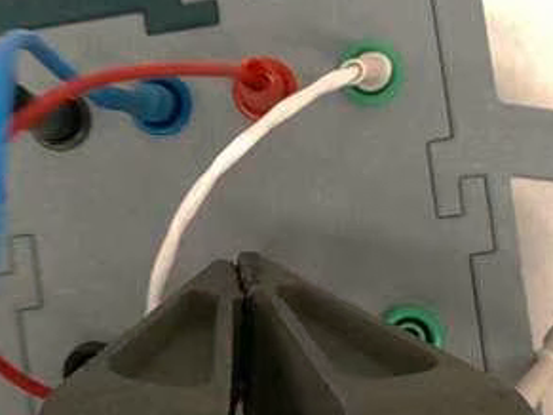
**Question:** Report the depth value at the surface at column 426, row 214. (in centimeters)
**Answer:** Depth: 17 cm.

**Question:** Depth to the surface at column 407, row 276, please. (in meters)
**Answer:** Approximately 0.18 m.

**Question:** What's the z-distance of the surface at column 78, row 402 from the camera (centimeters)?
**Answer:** I'd estimate 8 cm.

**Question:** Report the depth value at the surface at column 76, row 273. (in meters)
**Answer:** Roughly 0.18 m.

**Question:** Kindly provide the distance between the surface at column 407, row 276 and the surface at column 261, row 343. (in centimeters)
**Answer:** The distance is about 6 cm.

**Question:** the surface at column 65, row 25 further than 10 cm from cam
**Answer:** yes

